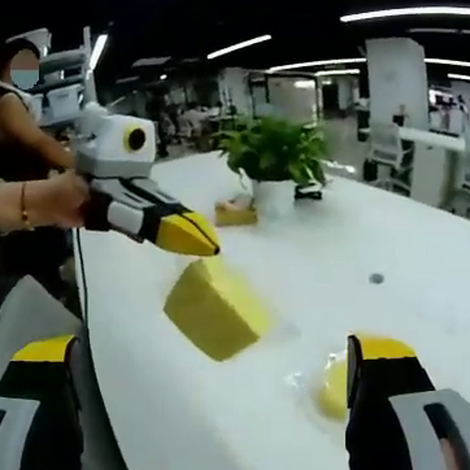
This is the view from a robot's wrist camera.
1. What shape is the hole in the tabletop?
Small and round.
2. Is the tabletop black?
No, the tabletop is white.
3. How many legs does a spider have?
A spider has eight legs.
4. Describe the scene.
A long white table stands in an office-like room with strip lights on a dark ceiling. On it are a potted green plant and some yellow objects. At the left, someone's hand holds a gripper with a yellow tip, and black, grey and yellow gripper jaws show at the bottom.
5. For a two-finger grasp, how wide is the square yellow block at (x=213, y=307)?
Approximately 8.6 centimeters
